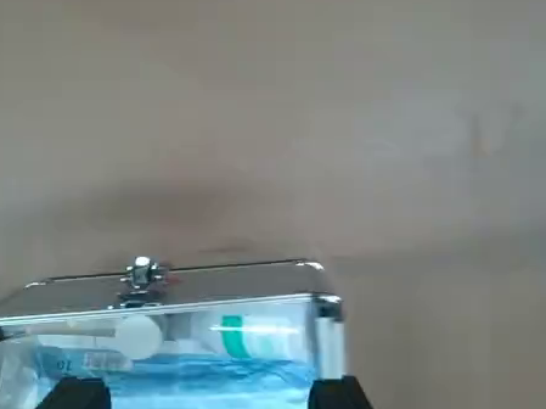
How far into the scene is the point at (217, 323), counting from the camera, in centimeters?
29.7 cm

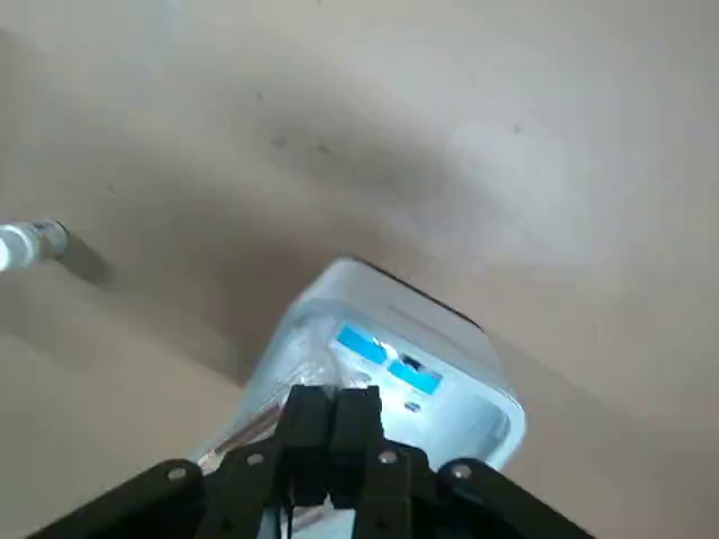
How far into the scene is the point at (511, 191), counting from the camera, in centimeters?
31.8 cm

